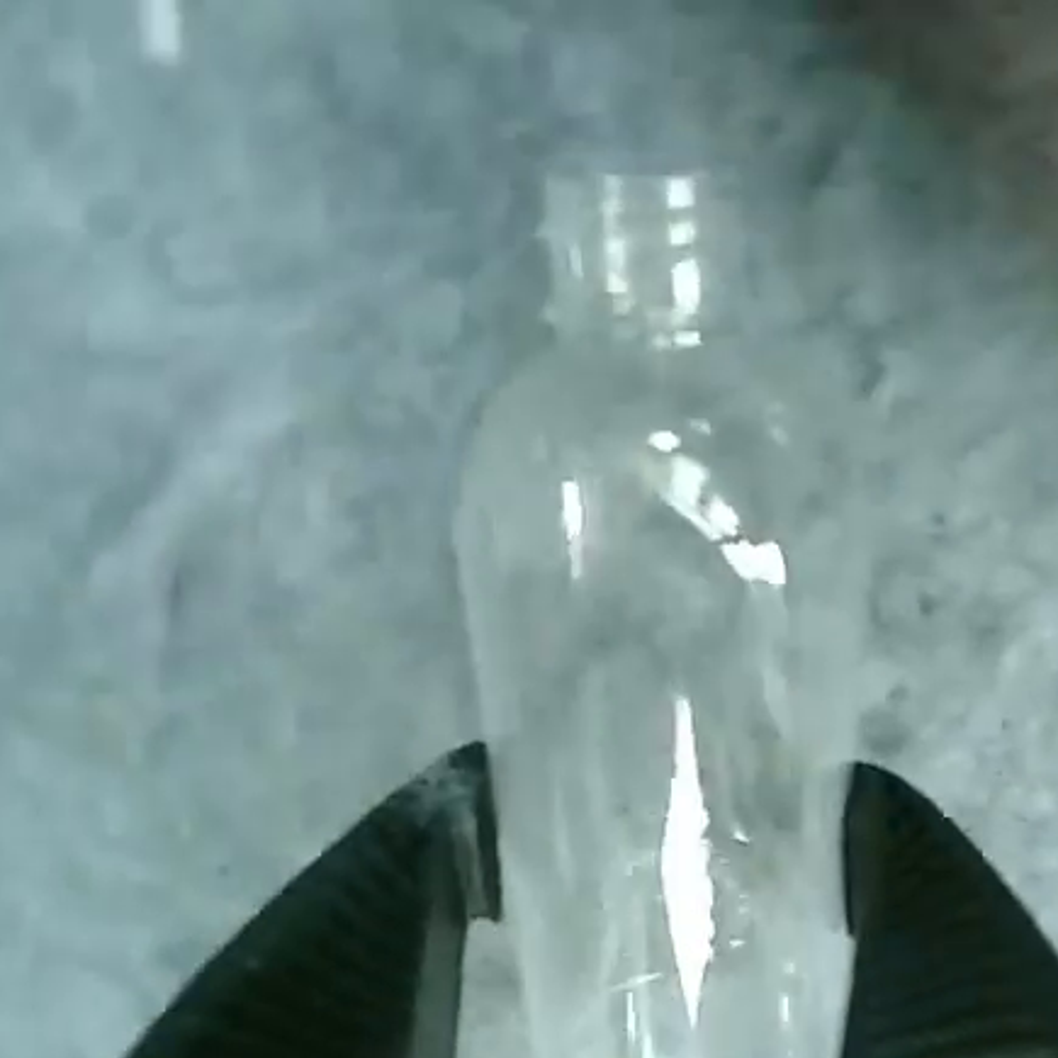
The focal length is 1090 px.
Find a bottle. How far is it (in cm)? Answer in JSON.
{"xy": [657, 536], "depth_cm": 11.6}
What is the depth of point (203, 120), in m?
0.10
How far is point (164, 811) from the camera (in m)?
0.14
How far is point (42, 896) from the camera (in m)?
0.14
